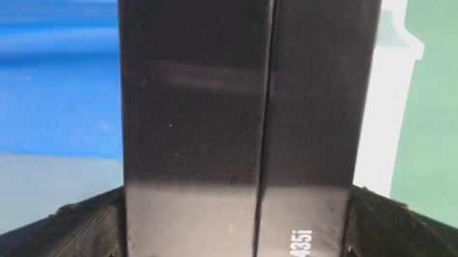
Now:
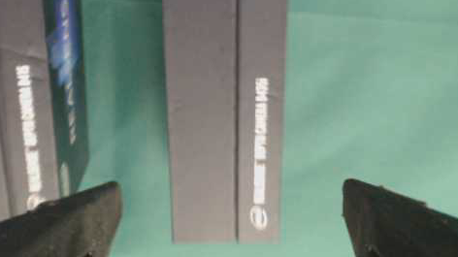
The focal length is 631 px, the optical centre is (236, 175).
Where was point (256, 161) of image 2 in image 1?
out of view
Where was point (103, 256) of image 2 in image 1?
on the gripper
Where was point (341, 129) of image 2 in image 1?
out of view
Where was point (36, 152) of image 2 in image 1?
out of view
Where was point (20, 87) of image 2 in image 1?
out of view
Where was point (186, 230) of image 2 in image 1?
out of view
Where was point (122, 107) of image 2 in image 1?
out of view
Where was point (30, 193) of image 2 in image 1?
out of view
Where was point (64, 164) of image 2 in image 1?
out of view
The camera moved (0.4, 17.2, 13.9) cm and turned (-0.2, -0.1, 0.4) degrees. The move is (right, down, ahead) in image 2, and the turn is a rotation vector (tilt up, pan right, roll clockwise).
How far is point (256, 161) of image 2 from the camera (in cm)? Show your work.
Match in image 1: out of view, so can't triangulate
Depth ≈ 28.8 cm
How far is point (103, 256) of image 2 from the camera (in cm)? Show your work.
Match in image 1: it moves with the camera, so can't triangulate
Depth ≈ 15.4 cm
